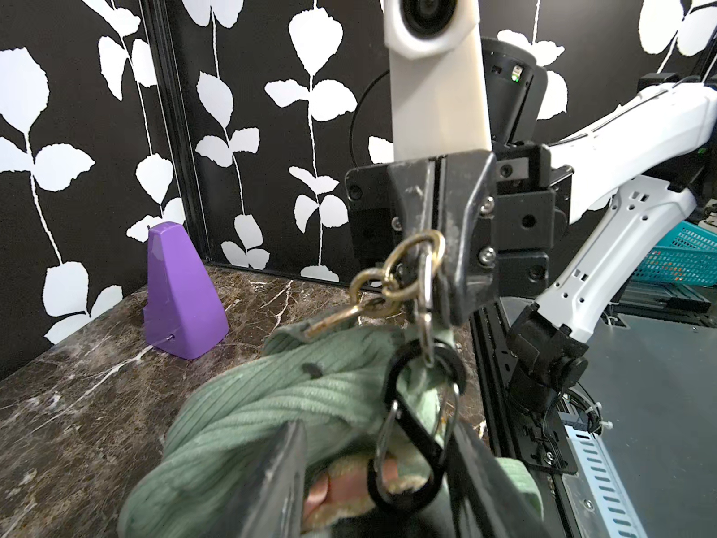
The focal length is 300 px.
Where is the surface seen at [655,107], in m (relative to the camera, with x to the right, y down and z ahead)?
(0.271, -0.138, 0.255)

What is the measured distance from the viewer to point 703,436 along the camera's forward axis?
0.423 meters

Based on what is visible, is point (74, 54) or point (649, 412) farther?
point (74, 54)

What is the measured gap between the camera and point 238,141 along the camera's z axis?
70.9 cm

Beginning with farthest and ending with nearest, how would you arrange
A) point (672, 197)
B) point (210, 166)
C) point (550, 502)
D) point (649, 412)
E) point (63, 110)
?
point (210, 166), point (63, 110), point (649, 412), point (550, 502), point (672, 197)

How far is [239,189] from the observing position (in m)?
0.765

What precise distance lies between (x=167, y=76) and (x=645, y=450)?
105.1 centimetres

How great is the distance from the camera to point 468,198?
0.101m

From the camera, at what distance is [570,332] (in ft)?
1.154

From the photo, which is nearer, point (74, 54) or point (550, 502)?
point (550, 502)

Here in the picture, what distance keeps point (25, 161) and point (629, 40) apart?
3.209ft

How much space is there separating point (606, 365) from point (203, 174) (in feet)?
3.132

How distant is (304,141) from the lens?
0.677m

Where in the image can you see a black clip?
(410,447)

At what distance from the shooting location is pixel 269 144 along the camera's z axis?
696 millimetres

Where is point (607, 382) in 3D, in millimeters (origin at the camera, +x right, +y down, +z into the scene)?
(432, 183, 503)

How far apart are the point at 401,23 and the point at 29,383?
657mm

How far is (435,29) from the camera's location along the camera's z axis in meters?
0.112
